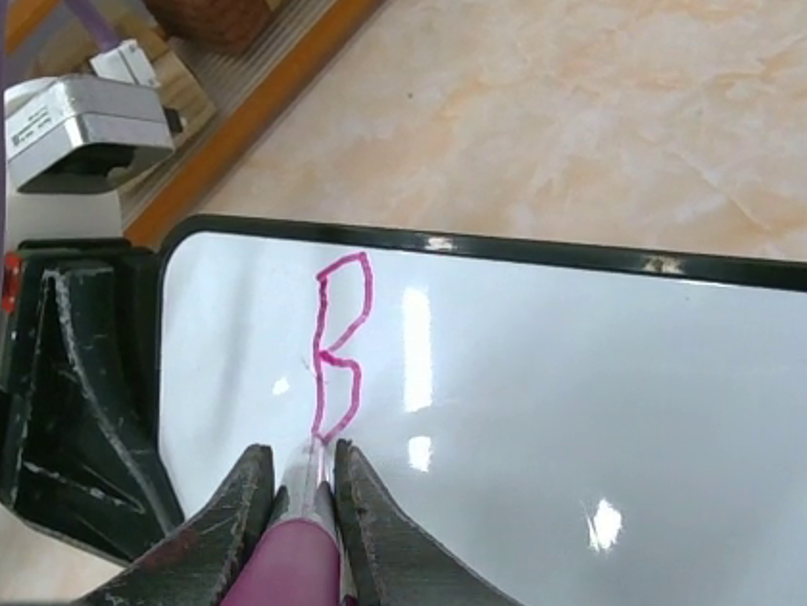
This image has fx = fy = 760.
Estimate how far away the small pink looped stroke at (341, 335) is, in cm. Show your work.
True size ≈ 5.3 cm
Edge pixels: (333, 438), (348, 254)
Apparent size = √((348 − 333)² + (438 − 254)²) = 185 px
Depth = focal length × true size ÷ apparent size = 760 × 5.3 ÷ 185 = 21.8 cm
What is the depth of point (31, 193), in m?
0.25
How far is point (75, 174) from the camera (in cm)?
24.6
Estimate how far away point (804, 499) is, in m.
0.15
